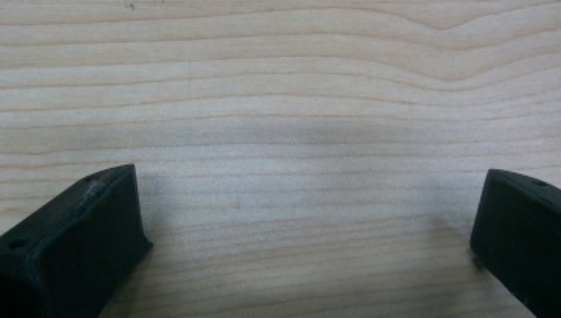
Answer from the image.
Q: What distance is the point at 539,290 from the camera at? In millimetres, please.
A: Approx. 69 millimetres
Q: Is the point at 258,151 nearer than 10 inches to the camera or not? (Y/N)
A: Y
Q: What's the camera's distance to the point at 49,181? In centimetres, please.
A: Approx. 10.5 centimetres
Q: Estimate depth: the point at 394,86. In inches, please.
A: Approx. 4.8 inches
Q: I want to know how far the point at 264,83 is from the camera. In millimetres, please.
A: Approx. 122 millimetres
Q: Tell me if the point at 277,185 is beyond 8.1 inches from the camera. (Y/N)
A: N
